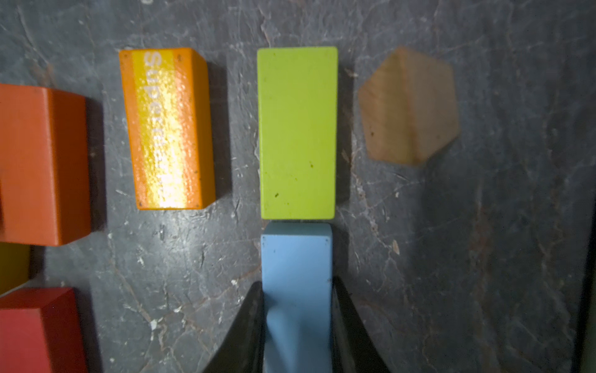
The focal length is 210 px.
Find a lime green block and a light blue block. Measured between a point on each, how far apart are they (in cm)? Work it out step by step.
Lime green block: pixel (298, 132), depth ≈ 7.8 cm
Light blue block: pixel (296, 257), depth ≈ 8.2 cm
Difference in the image plane ≈ 4.5 cm
Depth difference = 8.2 - 7.8 = 0.4 cm
Total distance = √(difference in the image plane² + depth difference²) = √(4.5² + 0.4²) = 4.5 cm
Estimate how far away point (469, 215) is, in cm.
9.5
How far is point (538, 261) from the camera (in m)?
0.10
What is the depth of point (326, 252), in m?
0.08
